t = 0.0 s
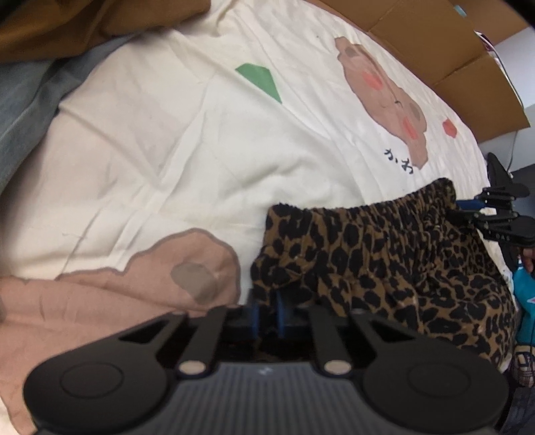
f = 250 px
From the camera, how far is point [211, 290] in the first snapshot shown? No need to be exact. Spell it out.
Sixteen centimetres.
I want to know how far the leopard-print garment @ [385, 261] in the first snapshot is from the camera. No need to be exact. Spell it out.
Twenty-one centimetres.
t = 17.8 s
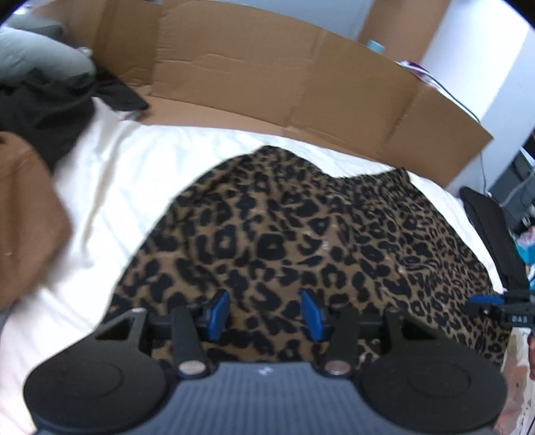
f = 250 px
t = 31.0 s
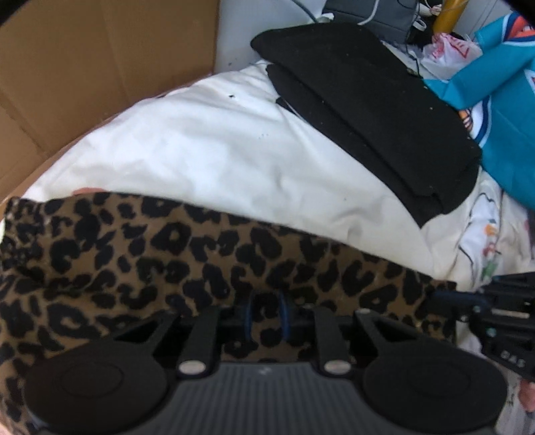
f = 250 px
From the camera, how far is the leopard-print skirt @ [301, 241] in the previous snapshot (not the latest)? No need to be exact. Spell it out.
Twenty-five centimetres.
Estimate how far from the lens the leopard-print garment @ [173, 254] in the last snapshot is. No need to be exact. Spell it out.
Seventeen centimetres.
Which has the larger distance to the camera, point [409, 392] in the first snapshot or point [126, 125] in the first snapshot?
Point [126, 125] in the first snapshot.
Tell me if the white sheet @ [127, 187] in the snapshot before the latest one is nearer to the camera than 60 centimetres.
Yes.
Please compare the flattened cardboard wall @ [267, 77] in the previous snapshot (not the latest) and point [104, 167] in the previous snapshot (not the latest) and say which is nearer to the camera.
Point [104, 167] in the previous snapshot (not the latest).
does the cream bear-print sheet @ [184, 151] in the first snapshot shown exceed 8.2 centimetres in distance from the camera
Yes.
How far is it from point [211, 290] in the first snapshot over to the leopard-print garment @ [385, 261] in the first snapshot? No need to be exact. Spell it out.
Sixteen centimetres.
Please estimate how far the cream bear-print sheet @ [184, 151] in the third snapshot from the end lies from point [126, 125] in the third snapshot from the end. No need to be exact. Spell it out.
Five centimetres.
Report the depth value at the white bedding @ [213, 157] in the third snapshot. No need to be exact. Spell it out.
Twenty centimetres.
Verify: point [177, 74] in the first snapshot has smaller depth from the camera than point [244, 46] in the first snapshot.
Yes.
